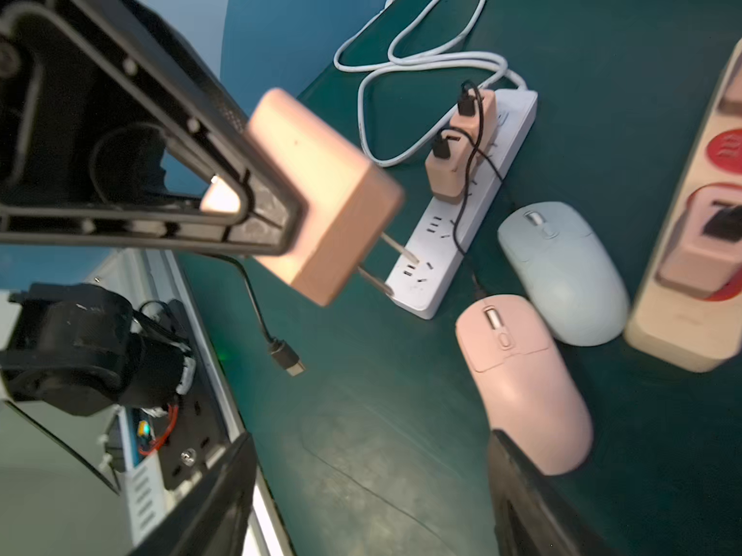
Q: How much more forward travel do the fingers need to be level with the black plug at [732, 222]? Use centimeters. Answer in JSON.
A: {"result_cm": 10}
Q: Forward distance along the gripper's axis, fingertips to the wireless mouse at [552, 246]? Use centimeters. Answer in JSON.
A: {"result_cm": 17}
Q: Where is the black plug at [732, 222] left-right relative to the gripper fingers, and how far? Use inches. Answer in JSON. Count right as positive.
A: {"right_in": 7}
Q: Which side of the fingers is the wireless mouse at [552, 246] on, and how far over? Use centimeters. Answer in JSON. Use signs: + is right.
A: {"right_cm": 14}
